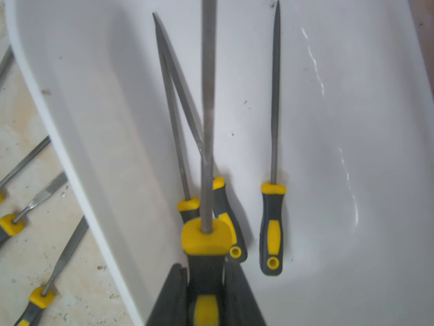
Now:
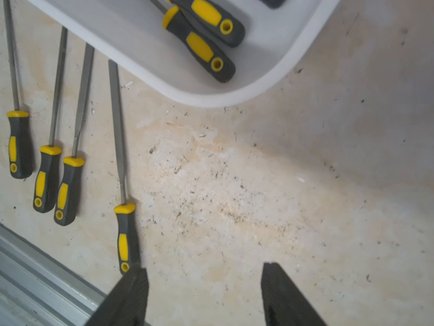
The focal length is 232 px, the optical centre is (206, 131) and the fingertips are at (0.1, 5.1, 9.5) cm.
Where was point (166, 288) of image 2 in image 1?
out of view
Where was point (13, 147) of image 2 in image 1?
out of view
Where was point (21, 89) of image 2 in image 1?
out of view
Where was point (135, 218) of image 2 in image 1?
[47, 308]
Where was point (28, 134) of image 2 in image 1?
out of view
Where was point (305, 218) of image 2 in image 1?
out of view
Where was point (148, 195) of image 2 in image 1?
[73, 297]
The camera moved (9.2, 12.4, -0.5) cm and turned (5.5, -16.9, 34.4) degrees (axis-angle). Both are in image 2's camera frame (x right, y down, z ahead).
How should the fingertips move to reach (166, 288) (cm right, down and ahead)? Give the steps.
In image 1: out of view, so can't triangulate
Estimated depth ≈ 21.0 cm
Right of the camera ≈ -3.6 cm
Down from the camera ≈ 13.3 cm
From the fingertips = (right, down, depth) − fingertips = (-3.6, 13.3, 21.0) − (0.1, 5.1, 9.5) = (-3.7, 8.2, 11.5) cm
Between the fingers? no
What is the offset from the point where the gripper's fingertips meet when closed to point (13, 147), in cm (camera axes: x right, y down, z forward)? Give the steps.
In image 1: out of view, so can't triangulate
Estimated depth ≈ 22.1 cm
Right of the camera = (x − centre x) × depth ÷ focal length = (13 − 206) × 22.1 ÷ 232 = -18.4 cm
Down from the camera = (y − centre y) × depth ÷ focal length = (147 − 131) × 22.1 ÷ 232 = 1.5 cm
From the fingertips = (right, down, depth) − fingertips = (-18.4, 1.5, 22.1) − (0.1, 5.1, 9.5) = (-18.5, -3.6, 12.6) cm
Between the fingers? no
